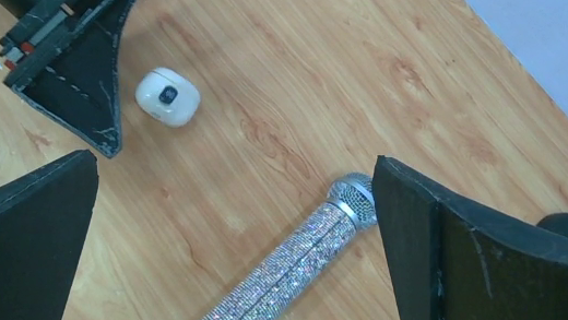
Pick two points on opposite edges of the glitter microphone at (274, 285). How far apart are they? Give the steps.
Real span ≈ 3.7 cm
Endpoints: (256, 267), (292, 303)
Span in the image = sqrt((292 - 256)^2 + (303 - 267)^2) = 51 px
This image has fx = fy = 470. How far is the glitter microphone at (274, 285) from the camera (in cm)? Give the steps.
Depth = focal length * real span / span in the image = 470 * 3.7 / 51 = 34.1 cm
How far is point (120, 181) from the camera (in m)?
0.388
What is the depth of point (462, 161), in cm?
49.5
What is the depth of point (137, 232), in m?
0.377
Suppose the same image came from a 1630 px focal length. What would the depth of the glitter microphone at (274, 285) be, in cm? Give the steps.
Depth = focal length * real span / span in the image = 1630 * 3.7 / 51 = 118.3 cm
